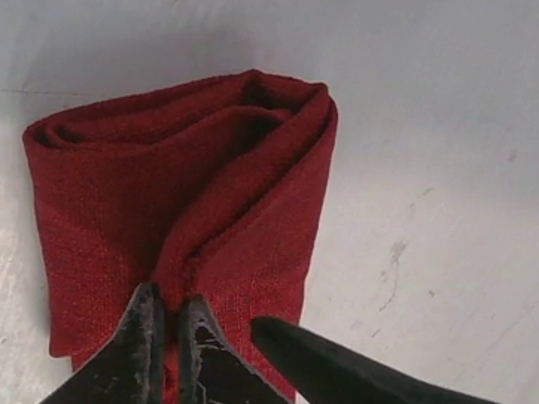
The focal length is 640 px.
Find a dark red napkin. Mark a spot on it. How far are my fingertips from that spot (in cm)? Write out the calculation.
Where the fingertips would meet: at (176, 303), depth ≈ 14.9 cm
Dark red napkin: at (177, 170), depth ≈ 15.6 cm
Forward = object depth - fingertip depth = 15.6 - 14.9 = 0.7 cm
Right of the fingertips ≈ 0.0 cm
Down from the fingertips ≈ -3.1 cm
Total distance = √(forward² + right² + down²) = √(0.7² + 0.0² + (-3.1)²) = 3.2 cm
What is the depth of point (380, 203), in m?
0.254
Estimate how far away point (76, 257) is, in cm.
16.1
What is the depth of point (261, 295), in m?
0.182
